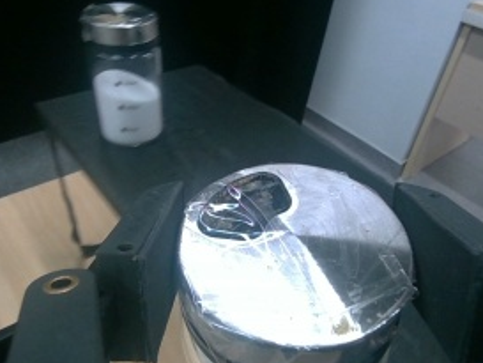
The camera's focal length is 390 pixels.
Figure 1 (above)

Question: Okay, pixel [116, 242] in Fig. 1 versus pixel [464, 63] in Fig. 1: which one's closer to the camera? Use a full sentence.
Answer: Between pixel [464, 63] in Fig. 1 and pixel [116, 242] in Fig. 1, the nearer to the camera turns out to be pixel [116, 242] in Fig. 1.

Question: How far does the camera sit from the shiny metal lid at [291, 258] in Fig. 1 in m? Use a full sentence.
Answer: The estimated depth of the shiny metal lid at [291, 258] in Fig. 1 from the camera is 0.09 meters.

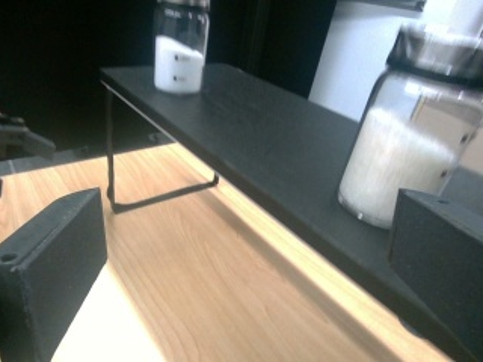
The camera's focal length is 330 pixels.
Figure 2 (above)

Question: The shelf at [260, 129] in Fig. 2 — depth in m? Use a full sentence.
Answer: The shelf at [260, 129] in Fig. 2 is at a depth of 0.34 meters.

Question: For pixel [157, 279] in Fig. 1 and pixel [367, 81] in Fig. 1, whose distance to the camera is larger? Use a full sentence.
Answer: For pixel [157, 279] in Fig. 1 versus pixel [367, 81] in Fig. 1, the deeper object is pixel [367, 81] in Fig. 1.

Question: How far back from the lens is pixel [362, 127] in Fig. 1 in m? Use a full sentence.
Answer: The estimated depth of pixel [362, 127] in Fig. 1 from the camera is 1.83 meters.

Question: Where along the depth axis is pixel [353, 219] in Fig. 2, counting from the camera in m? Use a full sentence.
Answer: The distance from the camera to pixel [353, 219] in Fig. 2 is 0.23 meters.

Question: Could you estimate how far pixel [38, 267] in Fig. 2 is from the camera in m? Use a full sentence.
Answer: The z-distance from the camera to pixel [38, 267] in Fig. 2 is 0.06 meters.

